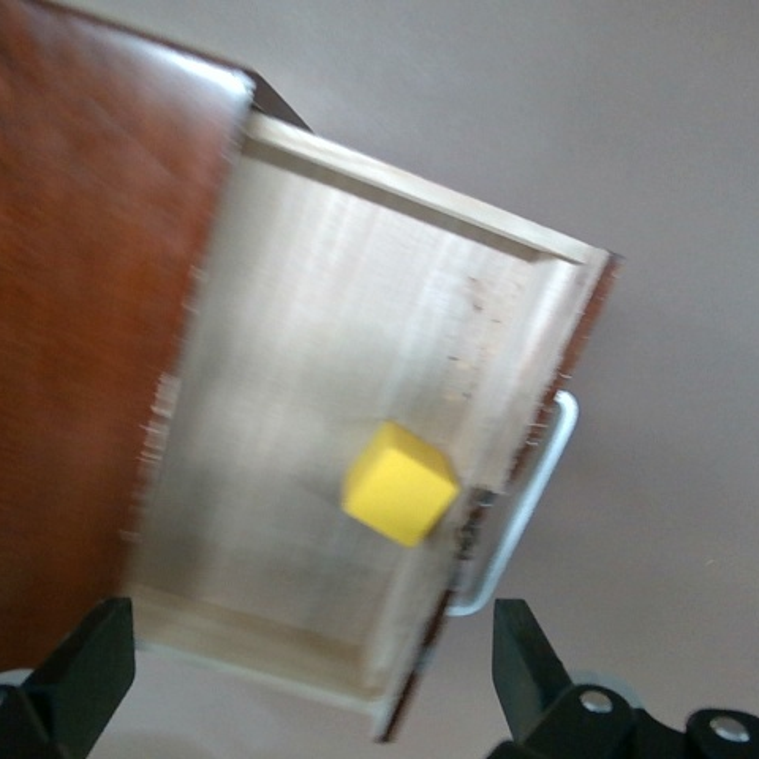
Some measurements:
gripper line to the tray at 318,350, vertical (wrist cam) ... 0.065 metres up
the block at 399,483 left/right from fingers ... 0.037 metres to the right
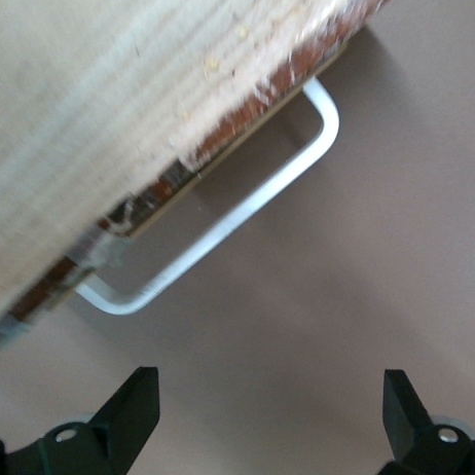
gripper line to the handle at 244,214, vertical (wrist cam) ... 0.068 metres up
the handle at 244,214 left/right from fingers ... 0.017 metres to the left
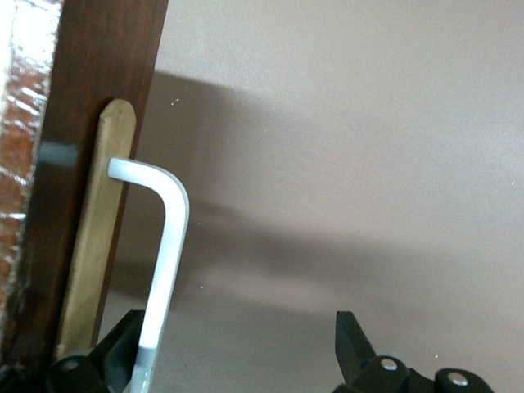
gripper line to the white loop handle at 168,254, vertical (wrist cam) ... 0.046 metres up
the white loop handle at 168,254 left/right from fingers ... 0.026 metres to the left
